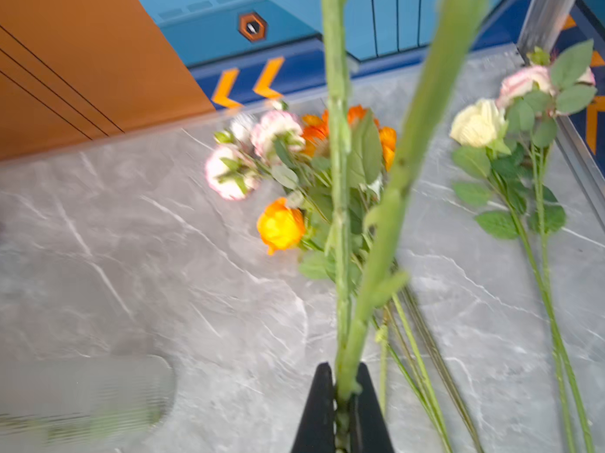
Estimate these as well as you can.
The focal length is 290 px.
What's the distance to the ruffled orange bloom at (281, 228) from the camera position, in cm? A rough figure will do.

37 centimetres, roughly.

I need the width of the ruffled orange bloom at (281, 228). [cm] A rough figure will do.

6 centimetres, roughly.

